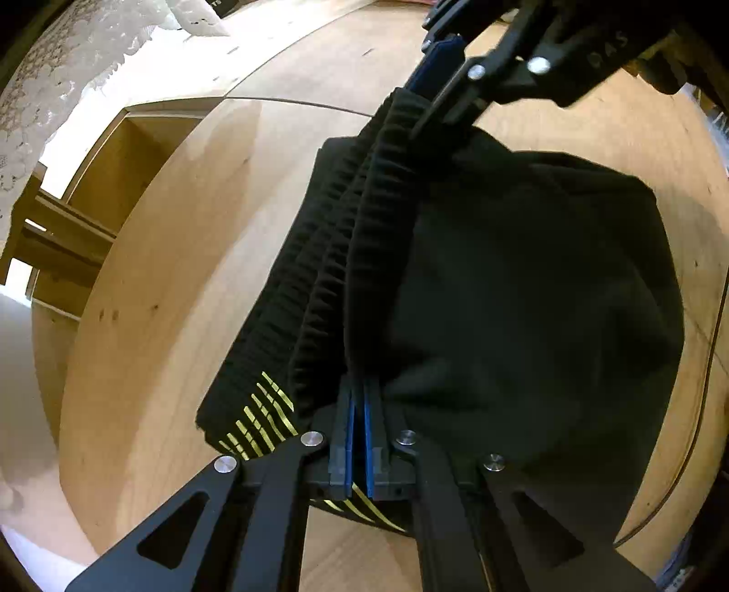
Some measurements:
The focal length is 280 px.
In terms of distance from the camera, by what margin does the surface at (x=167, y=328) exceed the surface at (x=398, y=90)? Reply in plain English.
by 8.9cm
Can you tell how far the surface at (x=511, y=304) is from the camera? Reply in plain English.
12.6cm or so.
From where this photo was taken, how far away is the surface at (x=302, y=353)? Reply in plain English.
That's 13.0cm.
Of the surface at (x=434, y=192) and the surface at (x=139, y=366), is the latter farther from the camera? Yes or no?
Yes
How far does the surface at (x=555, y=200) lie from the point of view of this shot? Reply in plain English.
I'd estimate 12.7cm.
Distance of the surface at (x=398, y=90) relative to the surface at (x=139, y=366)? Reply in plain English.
That's roughly 27.9cm.
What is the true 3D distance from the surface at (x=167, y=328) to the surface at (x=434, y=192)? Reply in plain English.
Just about 21.9cm.
